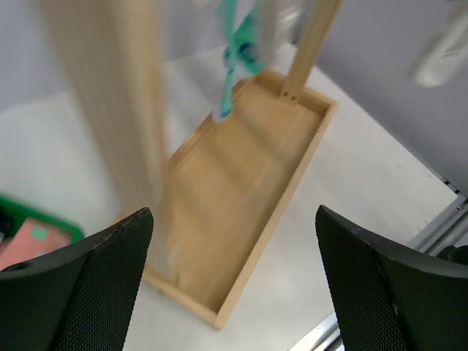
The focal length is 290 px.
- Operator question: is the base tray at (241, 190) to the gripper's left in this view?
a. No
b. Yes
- a
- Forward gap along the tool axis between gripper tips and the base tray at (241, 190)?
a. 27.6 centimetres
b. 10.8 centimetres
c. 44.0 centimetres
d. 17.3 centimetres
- a
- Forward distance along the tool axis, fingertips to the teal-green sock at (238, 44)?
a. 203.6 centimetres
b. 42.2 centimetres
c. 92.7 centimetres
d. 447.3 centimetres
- b
